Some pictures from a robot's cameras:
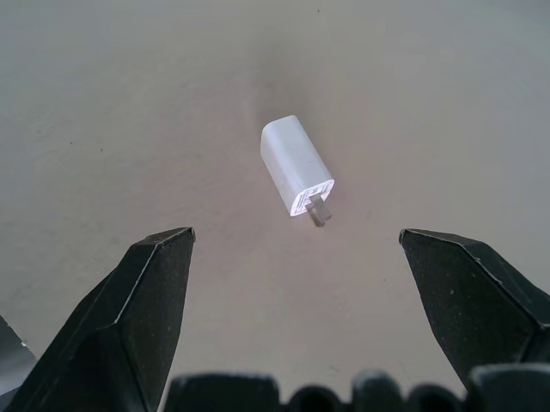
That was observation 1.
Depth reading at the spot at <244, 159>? 22.5 centimetres
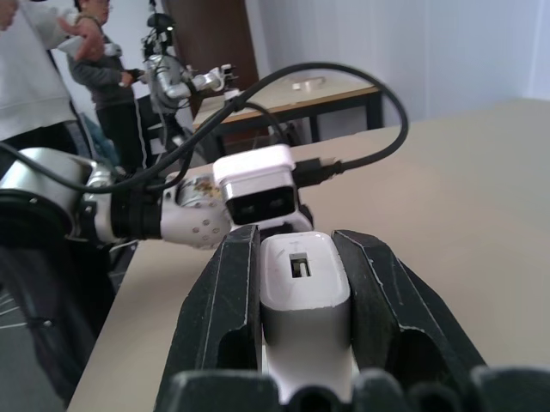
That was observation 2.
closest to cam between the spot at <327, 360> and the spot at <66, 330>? the spot at <327, 360>
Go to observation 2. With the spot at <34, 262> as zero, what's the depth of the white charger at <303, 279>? -78.9 centimetres
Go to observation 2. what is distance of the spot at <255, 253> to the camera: 7.9 centimetres
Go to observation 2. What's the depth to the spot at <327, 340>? 7.9 centimetres
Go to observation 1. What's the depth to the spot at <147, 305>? 6.8 centimetres
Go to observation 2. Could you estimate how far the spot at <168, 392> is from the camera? 5.0 centimetres
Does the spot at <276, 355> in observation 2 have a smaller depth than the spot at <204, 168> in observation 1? yes
